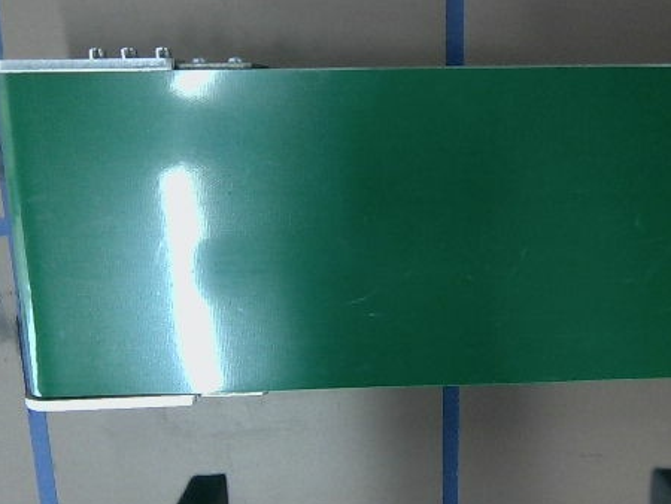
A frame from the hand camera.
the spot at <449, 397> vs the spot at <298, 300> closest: The spot at <298, 300>
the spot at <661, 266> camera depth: 0.320 meters
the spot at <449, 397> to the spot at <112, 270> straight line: 0.206 meters
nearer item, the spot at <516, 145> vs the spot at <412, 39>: The spot at <516, 145>
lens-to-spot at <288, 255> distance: 0.323 meters
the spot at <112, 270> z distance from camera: 0.326 meters
